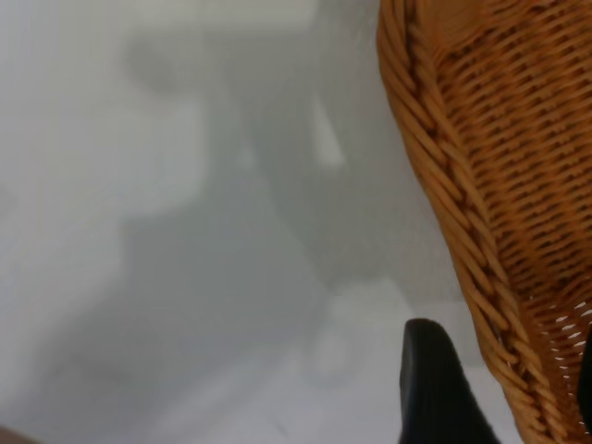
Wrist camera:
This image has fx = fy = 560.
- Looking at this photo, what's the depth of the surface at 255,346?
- It's roughly 10.8 inches from the lens.
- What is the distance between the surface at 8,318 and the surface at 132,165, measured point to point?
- 3.6 inches or so.
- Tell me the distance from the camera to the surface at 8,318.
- It's roughly 10.2 inches from the lens.
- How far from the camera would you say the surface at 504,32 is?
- 9.4 inches, roughly.
